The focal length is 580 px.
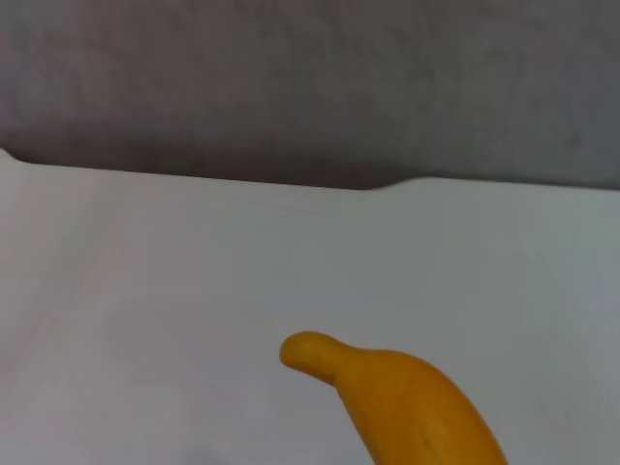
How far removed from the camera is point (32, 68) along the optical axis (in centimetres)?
52.1

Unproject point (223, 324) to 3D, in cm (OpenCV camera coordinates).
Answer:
(-6.3, 6.0, 39.3)

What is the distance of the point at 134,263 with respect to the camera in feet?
1.439

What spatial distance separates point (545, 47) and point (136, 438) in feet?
1.196

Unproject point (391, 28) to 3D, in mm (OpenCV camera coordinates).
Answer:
(54, -148, 425)

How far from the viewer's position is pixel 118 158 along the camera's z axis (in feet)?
1.877

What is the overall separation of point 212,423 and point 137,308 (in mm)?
108

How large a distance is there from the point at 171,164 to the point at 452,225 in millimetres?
272

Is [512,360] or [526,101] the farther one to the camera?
[526,101]

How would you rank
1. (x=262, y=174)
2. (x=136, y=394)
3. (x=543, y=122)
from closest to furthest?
(x=136, y=394)
(x=543, y=122)
(x=262, y=174)

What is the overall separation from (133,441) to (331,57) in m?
0.302

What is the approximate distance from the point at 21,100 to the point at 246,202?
243mm

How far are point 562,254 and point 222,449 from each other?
0.902ft

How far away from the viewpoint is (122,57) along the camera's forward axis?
1.627 feet

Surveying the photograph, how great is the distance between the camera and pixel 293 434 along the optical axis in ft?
1.094

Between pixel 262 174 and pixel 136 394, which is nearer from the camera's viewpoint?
pixel 136 394

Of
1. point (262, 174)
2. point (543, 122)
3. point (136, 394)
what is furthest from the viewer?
point (262, 174)

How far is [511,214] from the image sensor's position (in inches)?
18.31

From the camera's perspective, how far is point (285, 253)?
0.442 meters

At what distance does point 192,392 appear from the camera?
13.98 inches

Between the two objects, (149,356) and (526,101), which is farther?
(526,101)

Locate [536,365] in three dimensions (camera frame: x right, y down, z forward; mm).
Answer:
(135, 81, 363)

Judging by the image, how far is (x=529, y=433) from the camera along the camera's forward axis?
33.0cm
